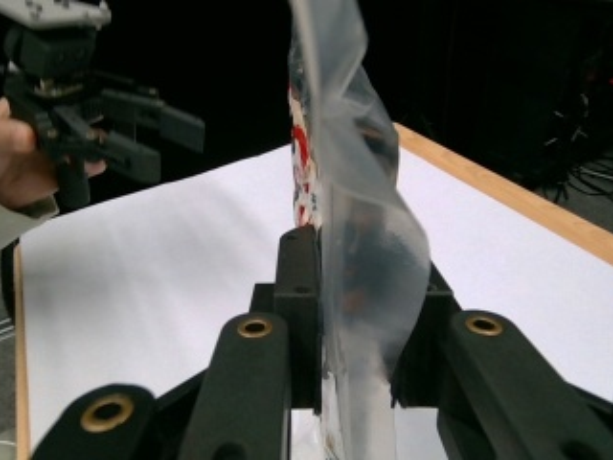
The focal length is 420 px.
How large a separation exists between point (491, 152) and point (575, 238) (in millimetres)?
1264

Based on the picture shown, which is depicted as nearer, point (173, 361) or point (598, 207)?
point (173, 361)

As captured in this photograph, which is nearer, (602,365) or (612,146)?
(602,365)

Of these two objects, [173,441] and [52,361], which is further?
[52,361]

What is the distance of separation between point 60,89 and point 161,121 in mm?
72

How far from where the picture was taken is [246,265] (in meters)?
0.427

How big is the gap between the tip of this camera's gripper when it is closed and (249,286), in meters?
0.303

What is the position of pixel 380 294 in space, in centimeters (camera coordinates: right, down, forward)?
(1.2, 1.1, 6.9)

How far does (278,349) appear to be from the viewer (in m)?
0.065

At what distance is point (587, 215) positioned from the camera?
4.909 ft

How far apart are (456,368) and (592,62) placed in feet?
6.410

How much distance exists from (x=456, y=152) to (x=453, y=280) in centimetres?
135.2

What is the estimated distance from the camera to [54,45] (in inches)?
11.23

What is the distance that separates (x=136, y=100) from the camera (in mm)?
324

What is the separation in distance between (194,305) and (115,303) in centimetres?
7.6

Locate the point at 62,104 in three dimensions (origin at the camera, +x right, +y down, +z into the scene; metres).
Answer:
(-0.174, -0.090, 0.297)

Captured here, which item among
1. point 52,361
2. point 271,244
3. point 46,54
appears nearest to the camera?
point 46,54

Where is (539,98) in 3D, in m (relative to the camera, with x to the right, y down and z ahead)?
(0.821, -0.463, 1.453)

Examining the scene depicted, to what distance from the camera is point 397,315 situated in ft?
0.233

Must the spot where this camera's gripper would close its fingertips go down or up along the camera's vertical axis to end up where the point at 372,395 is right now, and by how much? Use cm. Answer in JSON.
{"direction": "down", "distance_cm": 2.3}

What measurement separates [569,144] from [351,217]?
192.5 cm

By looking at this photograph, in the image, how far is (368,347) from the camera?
0.072m

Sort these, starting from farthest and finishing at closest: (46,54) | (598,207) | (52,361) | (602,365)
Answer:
(598,207), (52,361), (602,365), (46,54)

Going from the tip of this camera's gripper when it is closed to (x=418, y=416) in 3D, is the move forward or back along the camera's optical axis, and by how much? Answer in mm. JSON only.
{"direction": "forward", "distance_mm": 182}

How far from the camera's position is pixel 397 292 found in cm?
6.9

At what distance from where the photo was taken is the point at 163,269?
1.402 ft

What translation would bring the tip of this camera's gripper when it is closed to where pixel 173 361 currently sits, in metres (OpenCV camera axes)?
(-0.119, 0.101, 0.229)
